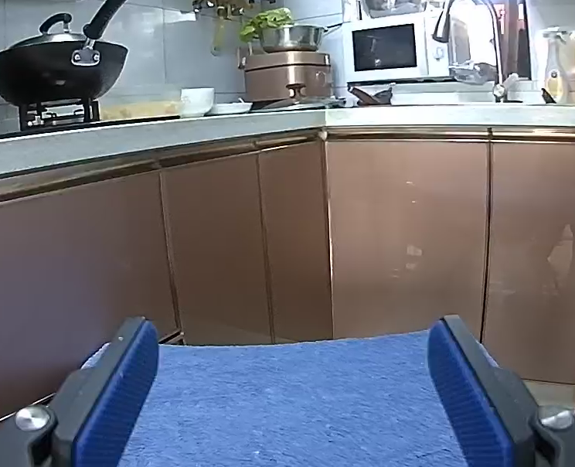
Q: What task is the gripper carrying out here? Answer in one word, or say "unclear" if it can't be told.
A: Unclear
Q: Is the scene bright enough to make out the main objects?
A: Yes, the scene is lit well enough to make out the main objects clearly.
Q: In this image, which is closer: the spot at pixel (41, 293) or the spot at pixel (113, 291)?
A: spot at pixel (41, 293)
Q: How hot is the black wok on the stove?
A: I can't tell the wok's temperature from a photo.
Q: Now find how far the spot at pixel (113, 291) is from the spot at pixel (123, 294). Measure in mm.
A: 20
Q: Please verify whether the lens is less than 3000 millimeters from the microwave at (390, 51). True or false?
A: True
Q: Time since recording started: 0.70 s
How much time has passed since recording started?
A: 0.70 seconds
Q: Please compute the straight-line distance between the brown cabinets at (409, 233) and the microwave at (390, 51). Measure in mm.
A: 783
